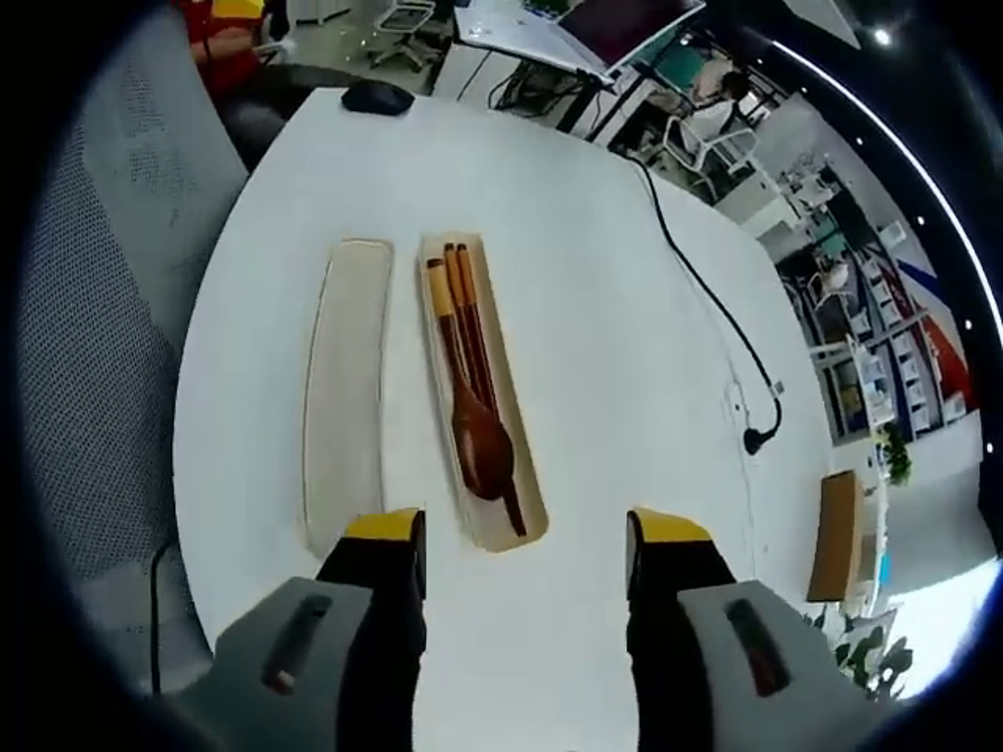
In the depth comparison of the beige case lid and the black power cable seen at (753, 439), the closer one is the beige case lid.
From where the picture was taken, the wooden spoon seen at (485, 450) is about 20.6 centimetres away.
